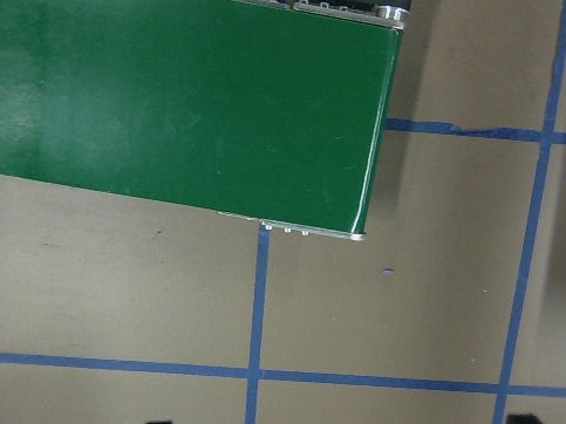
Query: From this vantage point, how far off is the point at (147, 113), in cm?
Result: 40 centimeters.
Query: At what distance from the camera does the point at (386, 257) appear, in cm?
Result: 49 centimeters.
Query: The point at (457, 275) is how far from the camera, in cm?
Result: 49 centimeters.
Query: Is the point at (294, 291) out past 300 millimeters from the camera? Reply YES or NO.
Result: YES.
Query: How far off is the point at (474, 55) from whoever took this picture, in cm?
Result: 45 centimeters.
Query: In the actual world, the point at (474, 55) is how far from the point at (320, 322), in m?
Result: 0.27 meters.
